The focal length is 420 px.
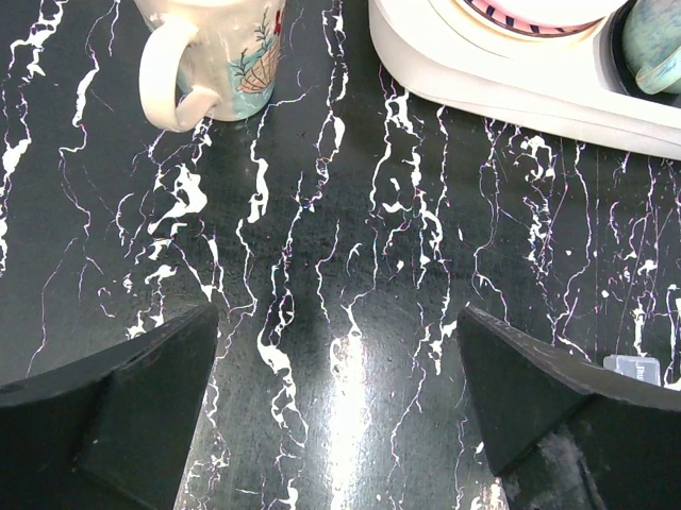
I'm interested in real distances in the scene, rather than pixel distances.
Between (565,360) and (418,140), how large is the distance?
28.9cm

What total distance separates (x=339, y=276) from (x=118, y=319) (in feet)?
0.533

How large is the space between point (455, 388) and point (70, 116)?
14.21 inches

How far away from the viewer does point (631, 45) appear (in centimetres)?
36.5

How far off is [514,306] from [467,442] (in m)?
0.116

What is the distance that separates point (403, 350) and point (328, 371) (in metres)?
0.061

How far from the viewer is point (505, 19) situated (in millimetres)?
358

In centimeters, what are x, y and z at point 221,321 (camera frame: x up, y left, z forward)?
(-4.6, 8.8, 30.4)

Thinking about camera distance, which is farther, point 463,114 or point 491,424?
point 463,114

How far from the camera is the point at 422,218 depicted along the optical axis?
343mm

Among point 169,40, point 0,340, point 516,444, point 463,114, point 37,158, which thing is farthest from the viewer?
point 463,114

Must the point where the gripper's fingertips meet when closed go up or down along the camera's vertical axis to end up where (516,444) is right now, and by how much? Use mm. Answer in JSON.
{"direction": "down", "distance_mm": 26}

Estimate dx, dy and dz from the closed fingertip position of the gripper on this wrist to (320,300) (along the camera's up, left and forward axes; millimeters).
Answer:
(-12, 14, 169)

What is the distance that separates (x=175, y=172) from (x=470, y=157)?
0.244 m

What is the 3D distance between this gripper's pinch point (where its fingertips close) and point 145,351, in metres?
0.069

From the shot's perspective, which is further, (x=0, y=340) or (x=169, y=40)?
(x=0, y=340)

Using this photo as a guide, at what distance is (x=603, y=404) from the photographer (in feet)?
0.219

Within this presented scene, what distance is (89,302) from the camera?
291 millimetres

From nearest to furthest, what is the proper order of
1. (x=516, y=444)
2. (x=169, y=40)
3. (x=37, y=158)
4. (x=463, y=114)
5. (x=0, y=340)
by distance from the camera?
(x=516, y=444)
(x=169, y=40)
(x=0, y=340)
(x=37, y=158)
(x=463, y=114)

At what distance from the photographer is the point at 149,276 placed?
0.984 feet

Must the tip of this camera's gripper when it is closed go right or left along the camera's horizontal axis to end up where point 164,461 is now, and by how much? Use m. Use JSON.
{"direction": "left", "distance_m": 0.043}

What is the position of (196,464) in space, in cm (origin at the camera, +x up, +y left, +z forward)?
(-14.3, 10.1, 28.6)

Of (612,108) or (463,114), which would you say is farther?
(463,114)

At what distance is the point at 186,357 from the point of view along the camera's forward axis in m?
0.118

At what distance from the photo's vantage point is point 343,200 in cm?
33.3

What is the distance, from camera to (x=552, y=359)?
93mm

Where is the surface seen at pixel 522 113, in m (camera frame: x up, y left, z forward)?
(0.120, -0.148, 0.337)
